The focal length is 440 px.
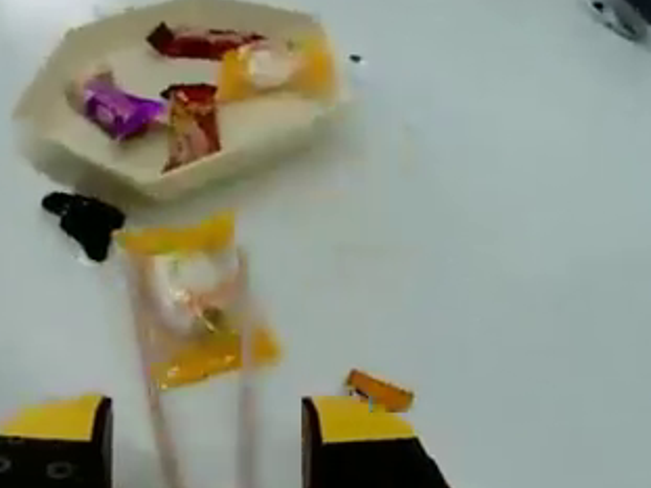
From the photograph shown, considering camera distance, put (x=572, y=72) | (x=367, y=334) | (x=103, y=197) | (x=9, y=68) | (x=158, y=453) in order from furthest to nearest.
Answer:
(x=572, y=72)
(x=9, y=68)
(x=103, y=197)
(x=367, y=334)
(x=158, y=453)

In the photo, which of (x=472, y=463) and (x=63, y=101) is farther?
(x=63, y=101)

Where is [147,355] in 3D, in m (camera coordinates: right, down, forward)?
(-0.069, 0.046, 0.164)

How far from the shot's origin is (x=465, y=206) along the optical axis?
0.23 m

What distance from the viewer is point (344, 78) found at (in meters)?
0.30

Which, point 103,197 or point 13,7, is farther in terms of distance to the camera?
point 13,7

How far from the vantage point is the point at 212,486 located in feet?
0.45

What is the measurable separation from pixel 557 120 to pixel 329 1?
0.24m

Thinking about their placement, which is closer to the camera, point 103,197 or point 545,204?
point 103,197

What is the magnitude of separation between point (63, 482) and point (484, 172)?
0.830 feet

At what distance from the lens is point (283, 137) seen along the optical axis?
0.21 meters

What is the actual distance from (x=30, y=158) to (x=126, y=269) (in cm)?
11.5

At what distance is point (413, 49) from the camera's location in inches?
13.36

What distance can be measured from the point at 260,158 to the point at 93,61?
0.570 feet

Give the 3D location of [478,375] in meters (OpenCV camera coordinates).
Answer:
(0.068, 0.056, 0.177)

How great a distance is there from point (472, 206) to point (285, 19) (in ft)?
0.62

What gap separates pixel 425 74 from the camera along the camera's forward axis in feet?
1.04

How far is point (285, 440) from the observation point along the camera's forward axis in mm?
153

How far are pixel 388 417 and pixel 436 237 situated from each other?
131 millimetres

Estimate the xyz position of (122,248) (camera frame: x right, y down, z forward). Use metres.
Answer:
(-0.093, 0.003, 0.188)

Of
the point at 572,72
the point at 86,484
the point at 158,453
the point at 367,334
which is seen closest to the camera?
the point at 86,484

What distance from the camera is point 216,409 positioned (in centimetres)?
15.7

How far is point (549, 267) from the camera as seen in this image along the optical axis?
0.709 ft
